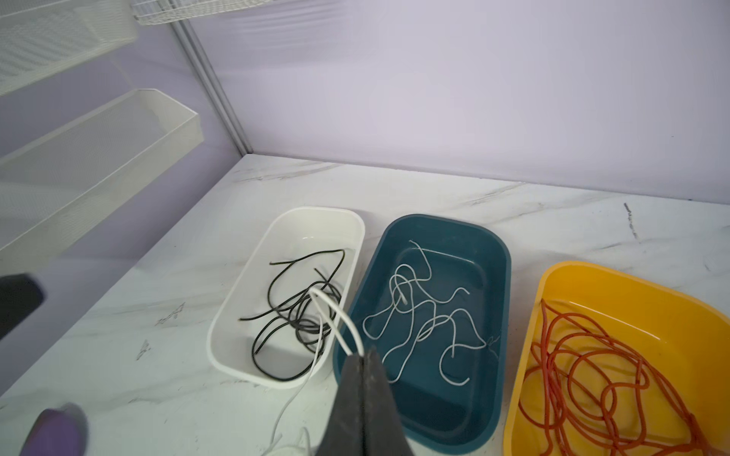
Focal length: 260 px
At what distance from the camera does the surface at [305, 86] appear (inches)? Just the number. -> 22
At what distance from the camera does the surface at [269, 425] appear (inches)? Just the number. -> 12
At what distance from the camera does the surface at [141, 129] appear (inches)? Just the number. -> 20
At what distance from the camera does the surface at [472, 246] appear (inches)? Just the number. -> 14
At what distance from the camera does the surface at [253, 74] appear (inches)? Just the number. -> 23
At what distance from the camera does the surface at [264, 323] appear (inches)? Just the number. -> 15
